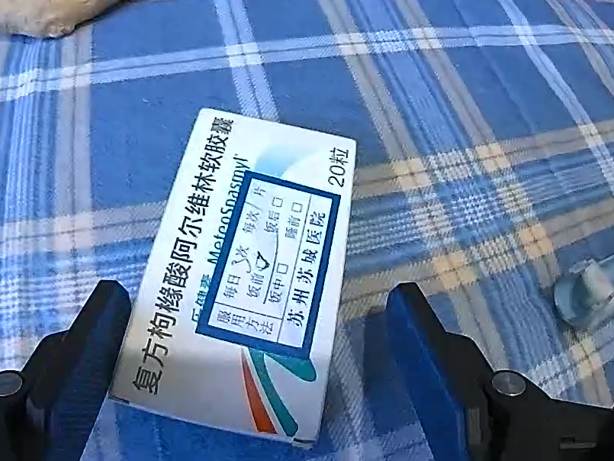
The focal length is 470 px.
The real width of the small printed box is roughly 50 mm.
From the viewpoint of this photo, the small printed box is 111 mm away.
